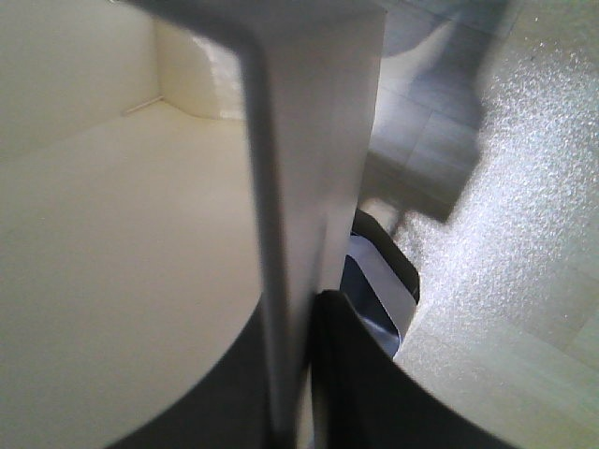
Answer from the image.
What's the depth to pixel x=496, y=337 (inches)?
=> 30.9 inches.
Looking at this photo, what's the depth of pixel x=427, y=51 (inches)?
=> Estimated at 28.4 inches.
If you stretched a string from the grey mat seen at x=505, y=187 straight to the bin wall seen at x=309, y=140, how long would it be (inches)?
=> The distance is about 27.3 inches.
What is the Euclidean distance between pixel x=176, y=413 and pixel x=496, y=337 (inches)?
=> Approximately 32.2 inches.
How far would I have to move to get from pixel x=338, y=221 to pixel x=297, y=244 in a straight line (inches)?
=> Around 3.4 inches, point to point.
